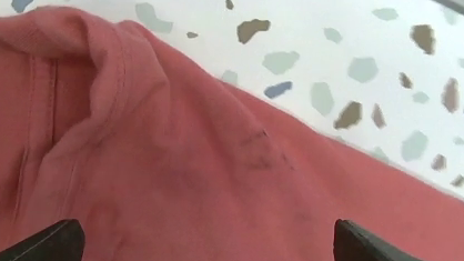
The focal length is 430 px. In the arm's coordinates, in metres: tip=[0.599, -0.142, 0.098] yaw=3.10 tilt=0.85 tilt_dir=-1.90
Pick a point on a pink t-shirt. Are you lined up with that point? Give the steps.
Pink t-shirt: pixel (207, 198)
Spot straight below the gripper: (172, 203)
Gap right in the image ~ 0.018 m
Gap up in the image ~ 0.002 m
Image right, in the arm's axes = (cos(yaw), sin(yaw)) = (cos(3.10), sin(3.10)) = (-0.999, 0.042)
Image up, in the arm's axes = (-sin(yaw), cos(yaw)) = (-0.042, -0.999)
Move = gap right * image right + gap up * image up = 0.018 * (-0.999, 0.042) + 0.002 * (-0.042, -0.999) = (-0.018, -0.001) m
New position = tip + move = (0.599, -0.142) + (-0.018, -0.001) = (0.581, -0.143) m
Length of the move = sqrt((-0.018)**2 + (-0.001)**2) = 0.018 m
Lined up (within 0.02 m)? 0.018 < 0.02, so yes
